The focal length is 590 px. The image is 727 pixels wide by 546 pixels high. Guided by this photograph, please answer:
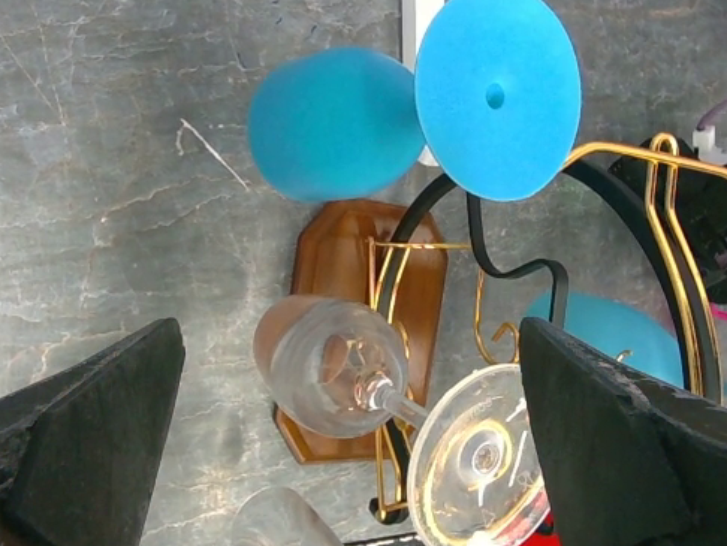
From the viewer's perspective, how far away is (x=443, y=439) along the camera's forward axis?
19.2 cm

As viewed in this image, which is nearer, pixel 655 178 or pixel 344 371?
pixel 344 371

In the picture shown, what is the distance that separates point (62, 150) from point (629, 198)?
33.4cm

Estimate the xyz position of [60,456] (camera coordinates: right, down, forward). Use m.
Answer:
(-0.046, 0.028, 0.088)

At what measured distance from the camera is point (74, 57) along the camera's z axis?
363 mm

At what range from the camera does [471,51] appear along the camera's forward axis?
19.7 cm

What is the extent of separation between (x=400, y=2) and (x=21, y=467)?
18.28 inches

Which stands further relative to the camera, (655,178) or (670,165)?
(655,178)

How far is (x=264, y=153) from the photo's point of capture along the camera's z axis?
311mm

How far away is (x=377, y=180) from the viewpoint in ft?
0.917

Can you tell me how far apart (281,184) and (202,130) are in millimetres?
127

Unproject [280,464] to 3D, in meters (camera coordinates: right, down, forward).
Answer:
(-0.066, 0.152, 0.470)

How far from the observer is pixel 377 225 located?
463mm

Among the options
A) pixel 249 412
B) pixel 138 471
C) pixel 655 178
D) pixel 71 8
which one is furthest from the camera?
pixel 249 412

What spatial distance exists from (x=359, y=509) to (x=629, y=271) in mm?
379

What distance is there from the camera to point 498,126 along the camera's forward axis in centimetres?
20.6

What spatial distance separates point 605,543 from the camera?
100mm

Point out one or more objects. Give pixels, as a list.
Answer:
- blue glass (335, 123)
